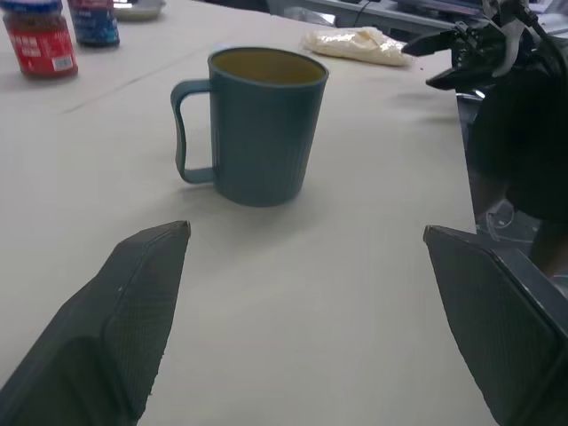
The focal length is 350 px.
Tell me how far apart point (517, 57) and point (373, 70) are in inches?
7.90

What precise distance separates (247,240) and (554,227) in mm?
818

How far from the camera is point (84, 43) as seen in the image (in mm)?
477

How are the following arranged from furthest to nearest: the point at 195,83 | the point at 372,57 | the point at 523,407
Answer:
the point at 372,57 → the point at 195,83 → the point at 523,407

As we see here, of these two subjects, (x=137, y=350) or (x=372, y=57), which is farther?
(x=372, y=57)

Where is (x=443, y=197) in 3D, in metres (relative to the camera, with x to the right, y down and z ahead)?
(0.144, -0.016, 0.315)

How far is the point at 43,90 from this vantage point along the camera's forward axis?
14.87 inches

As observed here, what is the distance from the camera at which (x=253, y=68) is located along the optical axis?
0.255 metres

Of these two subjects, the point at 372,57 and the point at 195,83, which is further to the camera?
the point at 372,57

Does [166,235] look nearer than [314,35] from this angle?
Yes

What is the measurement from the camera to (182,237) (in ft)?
0.312

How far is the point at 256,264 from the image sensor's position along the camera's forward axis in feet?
0.731

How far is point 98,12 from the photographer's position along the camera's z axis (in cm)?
45.5

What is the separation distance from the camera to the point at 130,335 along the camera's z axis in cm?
6.4

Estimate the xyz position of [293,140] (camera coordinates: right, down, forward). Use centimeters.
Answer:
(0.6, -4.9, 23.3)

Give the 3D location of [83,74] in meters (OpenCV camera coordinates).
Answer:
(-0.242, -0.170, 0.418)

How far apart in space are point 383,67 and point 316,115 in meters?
0.412

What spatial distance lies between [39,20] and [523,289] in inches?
17.89

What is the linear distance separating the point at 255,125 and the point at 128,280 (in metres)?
0.170

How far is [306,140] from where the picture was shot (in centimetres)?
24.4

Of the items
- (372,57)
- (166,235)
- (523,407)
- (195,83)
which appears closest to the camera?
(523,407)

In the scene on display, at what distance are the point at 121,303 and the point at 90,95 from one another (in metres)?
0.396

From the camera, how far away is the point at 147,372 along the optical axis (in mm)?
71
